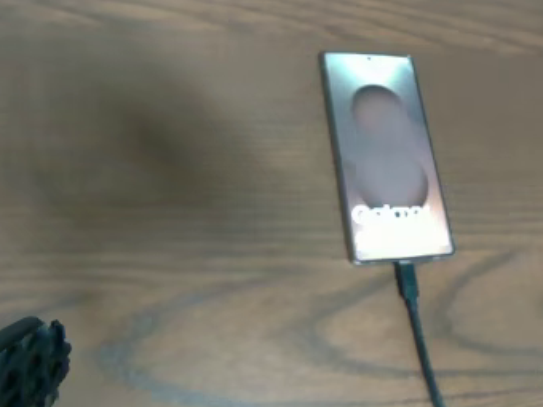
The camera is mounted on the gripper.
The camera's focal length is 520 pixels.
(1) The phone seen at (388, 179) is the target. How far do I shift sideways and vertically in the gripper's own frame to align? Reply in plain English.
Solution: Move the gripper 56 millimeters to the right and 98 millimeters down.
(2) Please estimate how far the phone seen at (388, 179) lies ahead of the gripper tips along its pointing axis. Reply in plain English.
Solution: About 257 millimeters.
